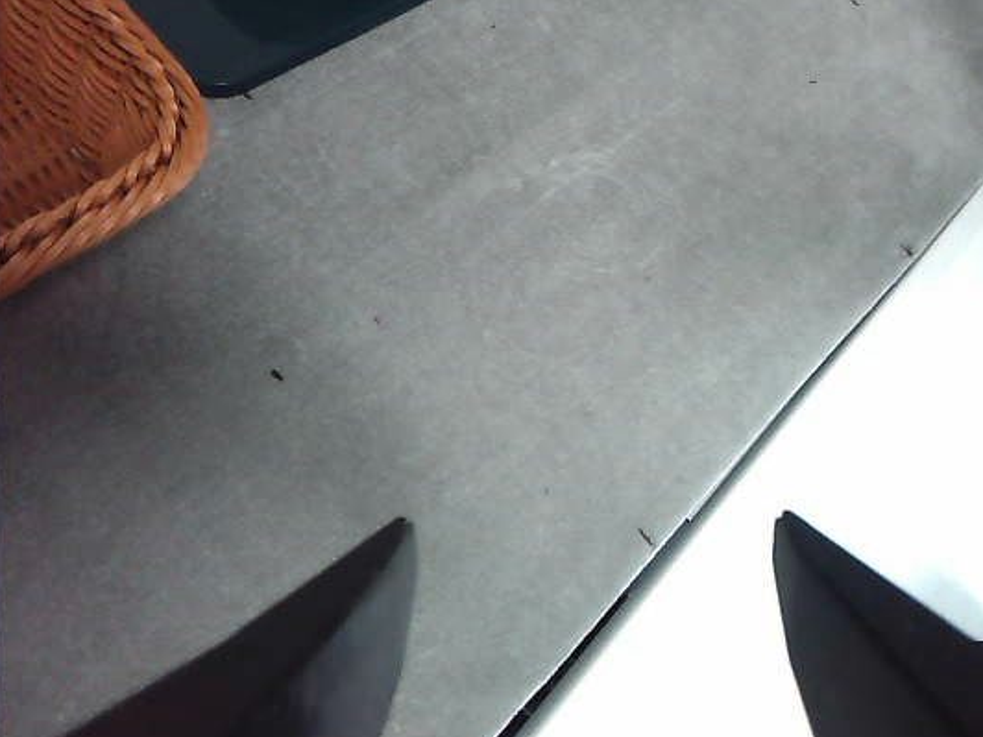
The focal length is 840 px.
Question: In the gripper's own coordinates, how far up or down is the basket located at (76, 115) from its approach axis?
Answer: 4.0cm up

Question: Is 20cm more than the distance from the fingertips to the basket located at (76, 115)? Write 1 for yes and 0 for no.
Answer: 0

